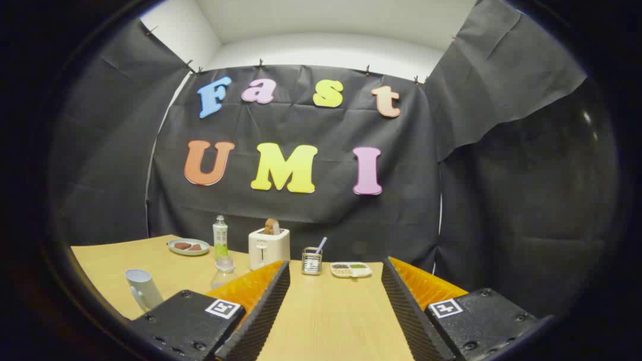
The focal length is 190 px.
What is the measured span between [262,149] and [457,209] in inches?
41.98

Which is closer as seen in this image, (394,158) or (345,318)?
(345,318)

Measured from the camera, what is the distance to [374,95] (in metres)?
1.080

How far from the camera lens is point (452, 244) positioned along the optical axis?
2.354ft

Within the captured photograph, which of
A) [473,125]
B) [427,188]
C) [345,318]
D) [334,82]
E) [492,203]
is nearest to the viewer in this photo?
[345,318]

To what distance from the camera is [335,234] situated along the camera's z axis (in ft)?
2.994

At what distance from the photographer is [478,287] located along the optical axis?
43.4 centimetres

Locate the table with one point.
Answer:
[320,328]

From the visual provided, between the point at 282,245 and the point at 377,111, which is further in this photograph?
the point at 377,111

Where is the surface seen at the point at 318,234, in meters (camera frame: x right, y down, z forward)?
(-0.015, 0.303, 0.912)

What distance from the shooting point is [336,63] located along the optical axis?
1.181m

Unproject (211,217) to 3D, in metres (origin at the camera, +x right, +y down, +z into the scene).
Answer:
(-0.598, 0.225, 0.899)

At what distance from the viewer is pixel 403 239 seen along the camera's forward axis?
2.906 feet

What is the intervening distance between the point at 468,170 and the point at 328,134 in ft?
2.481

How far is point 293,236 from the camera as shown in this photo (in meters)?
0.904

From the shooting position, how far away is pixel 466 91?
0.630 metres

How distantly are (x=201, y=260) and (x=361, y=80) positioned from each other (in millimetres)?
1486

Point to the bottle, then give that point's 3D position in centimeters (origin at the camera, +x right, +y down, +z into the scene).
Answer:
(220, 237), at (-40.5, 25.5, 65.0)

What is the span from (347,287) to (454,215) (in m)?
0.650
